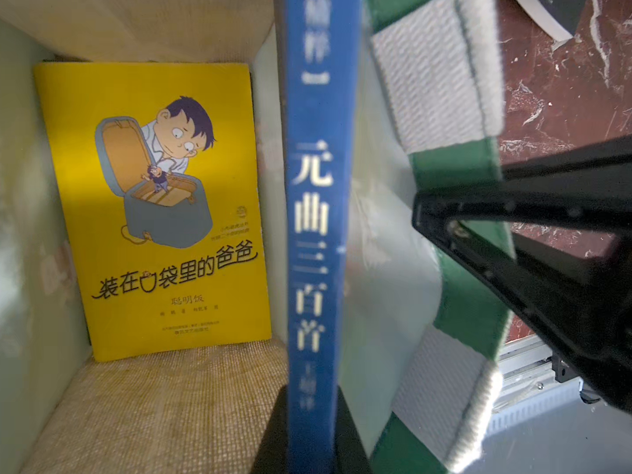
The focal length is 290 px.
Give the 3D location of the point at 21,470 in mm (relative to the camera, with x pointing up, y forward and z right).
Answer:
(-108, 144, -145)

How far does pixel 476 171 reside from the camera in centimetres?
9.6

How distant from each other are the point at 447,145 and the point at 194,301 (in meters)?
0.220

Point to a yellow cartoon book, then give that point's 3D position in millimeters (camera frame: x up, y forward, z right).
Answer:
(157,203), at (24, 225, -124)

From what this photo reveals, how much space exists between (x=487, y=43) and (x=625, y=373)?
0.295 feet

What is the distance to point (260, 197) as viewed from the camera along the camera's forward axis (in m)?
0.248

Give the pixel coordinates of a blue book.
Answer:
[315,239]

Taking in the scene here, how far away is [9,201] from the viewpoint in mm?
153

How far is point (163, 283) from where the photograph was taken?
237 millimetres

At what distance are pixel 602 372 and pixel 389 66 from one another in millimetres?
103

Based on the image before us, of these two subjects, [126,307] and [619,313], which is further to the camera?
[126,307]

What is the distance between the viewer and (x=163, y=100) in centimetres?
21.3

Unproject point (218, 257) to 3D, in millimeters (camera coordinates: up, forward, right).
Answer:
(-15, 242, -81)

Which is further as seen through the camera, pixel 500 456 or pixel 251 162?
pixel 500 456

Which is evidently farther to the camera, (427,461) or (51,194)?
(51,194)

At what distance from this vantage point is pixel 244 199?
23.9 cm

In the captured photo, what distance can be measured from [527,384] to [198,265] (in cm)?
49.3

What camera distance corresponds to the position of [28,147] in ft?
0.580

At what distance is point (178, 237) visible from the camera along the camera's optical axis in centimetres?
23.4
